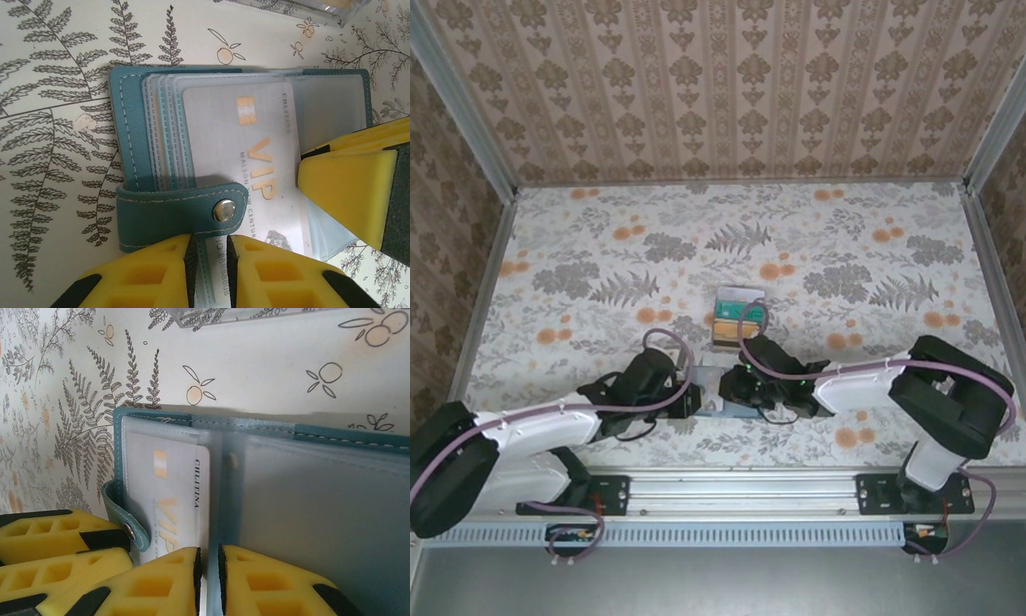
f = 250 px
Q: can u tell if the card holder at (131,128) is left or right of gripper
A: The card holder at (131,128)? left.
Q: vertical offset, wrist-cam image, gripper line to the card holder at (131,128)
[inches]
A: 1.7 in up in the tool frame.
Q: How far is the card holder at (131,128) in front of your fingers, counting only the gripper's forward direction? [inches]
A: Close to 0.5 in.
